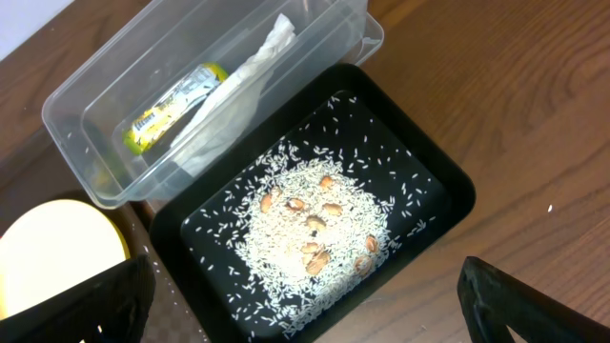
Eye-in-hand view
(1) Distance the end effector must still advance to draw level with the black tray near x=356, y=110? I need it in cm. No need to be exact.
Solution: 26
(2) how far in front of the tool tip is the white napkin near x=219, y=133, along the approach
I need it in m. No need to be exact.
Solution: 0.22
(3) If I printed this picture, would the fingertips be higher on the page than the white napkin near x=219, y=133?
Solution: no
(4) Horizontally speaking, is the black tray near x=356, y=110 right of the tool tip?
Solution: yes
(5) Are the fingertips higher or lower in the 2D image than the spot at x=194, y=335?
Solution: higher
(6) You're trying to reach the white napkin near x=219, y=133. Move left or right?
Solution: left
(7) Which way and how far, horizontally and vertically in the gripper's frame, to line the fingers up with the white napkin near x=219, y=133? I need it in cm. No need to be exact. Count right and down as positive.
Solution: [-8, 2]
